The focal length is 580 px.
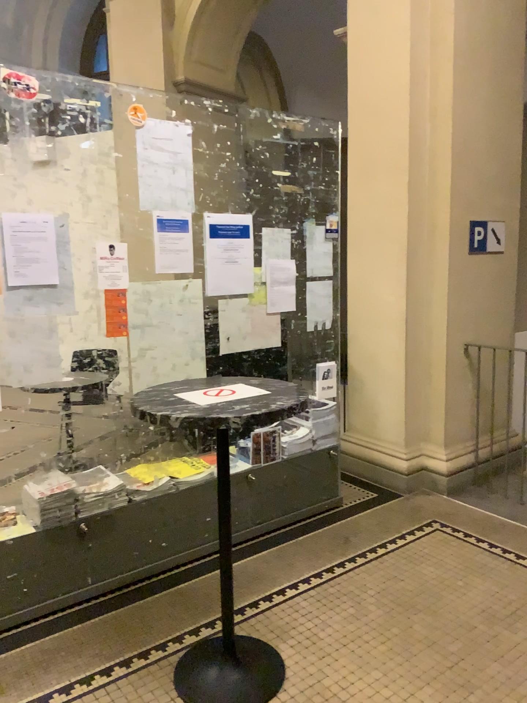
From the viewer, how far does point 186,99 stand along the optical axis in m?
2.85

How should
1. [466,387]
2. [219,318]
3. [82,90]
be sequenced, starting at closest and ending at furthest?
1. [82,90]
2. [219,318]
3. [466,387]

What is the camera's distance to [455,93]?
370 centimetres

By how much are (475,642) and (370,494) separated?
157cm

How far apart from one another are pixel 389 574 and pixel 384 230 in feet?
7.15

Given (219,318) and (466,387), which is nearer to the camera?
(219,318)

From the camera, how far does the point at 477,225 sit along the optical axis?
13.1 ft

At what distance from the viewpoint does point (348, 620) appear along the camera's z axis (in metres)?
2.56

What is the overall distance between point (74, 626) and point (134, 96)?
7.90 ft

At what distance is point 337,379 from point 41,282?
7.84 feet

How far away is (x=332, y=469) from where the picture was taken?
147 inches

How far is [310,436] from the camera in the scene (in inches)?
142

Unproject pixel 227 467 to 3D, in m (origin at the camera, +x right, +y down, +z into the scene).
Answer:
(-0.19, 0.67, 3.15)

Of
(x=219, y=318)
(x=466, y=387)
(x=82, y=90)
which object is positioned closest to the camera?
(x=82, y=90)

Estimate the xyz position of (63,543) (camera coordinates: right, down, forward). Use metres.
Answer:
(-0.93, 0.93, 2.71)

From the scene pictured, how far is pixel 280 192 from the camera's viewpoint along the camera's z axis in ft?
10.7

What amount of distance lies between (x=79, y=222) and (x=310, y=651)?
2072 millimetres

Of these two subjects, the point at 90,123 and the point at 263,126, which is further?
the point at 263,126

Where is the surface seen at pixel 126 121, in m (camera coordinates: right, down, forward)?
(-0.63, -1.03, 2.68)

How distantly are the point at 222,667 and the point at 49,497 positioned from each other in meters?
1.06

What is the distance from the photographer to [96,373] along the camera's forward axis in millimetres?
2732

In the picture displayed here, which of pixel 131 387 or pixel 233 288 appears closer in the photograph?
pixel 131 387

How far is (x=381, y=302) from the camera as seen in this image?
404cm
